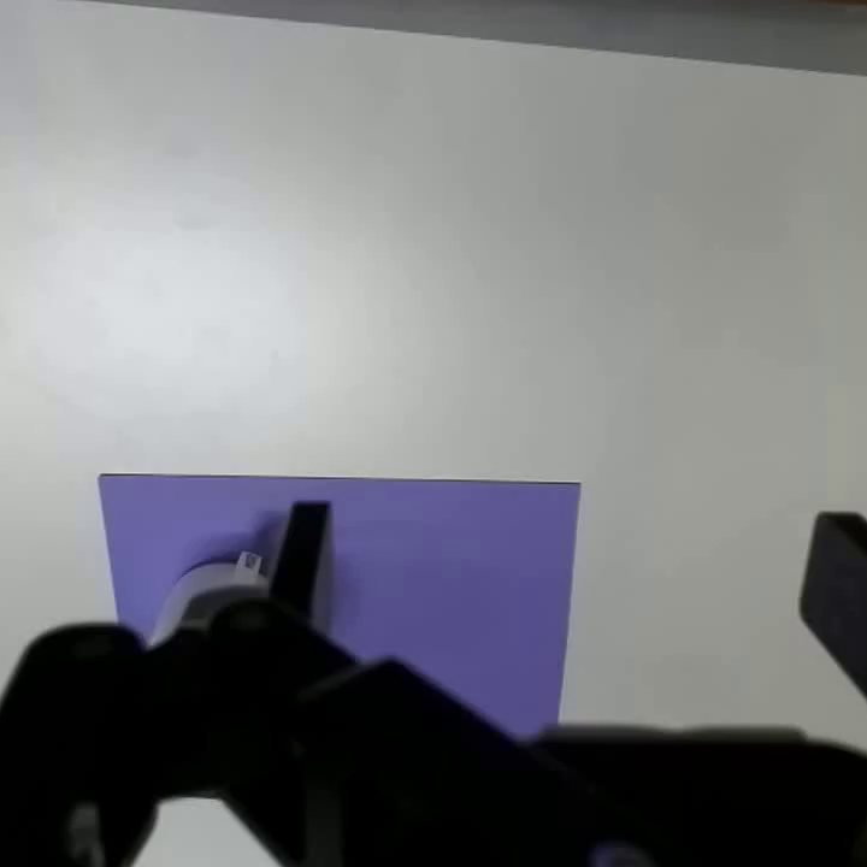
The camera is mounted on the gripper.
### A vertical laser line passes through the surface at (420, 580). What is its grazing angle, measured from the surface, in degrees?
90 deg.

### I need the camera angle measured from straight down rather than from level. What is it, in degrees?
25 deg.

